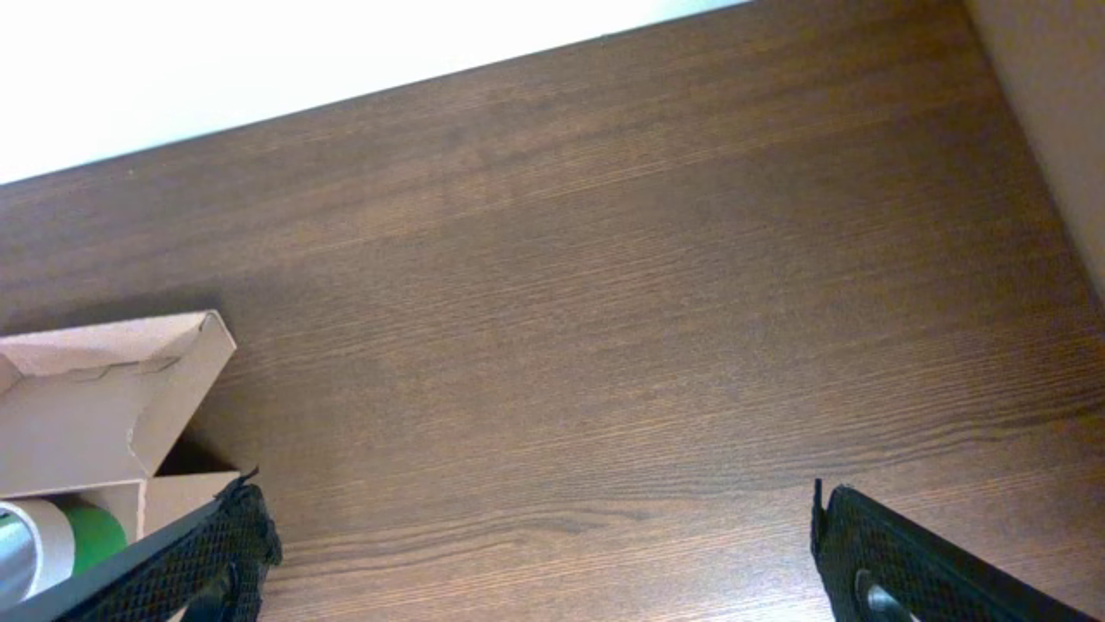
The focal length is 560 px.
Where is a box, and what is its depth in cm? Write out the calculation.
Position in the image: (106, 382)
Edge pixels: (116, 323), (119, 522)
Apparent size = √((119 − 116)² + (522 − 323)²) = 199 px
Real size ≈ 16.4 cm
Distance from the camera = focal length × real size ÷ apparent size = 560 × 16.4 ÷ 199 = 46.2 cm
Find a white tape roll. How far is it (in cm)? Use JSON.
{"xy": [37, 536], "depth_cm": 38.7}
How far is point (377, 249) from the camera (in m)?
0.496
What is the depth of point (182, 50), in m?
0.448
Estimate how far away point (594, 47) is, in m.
0.524
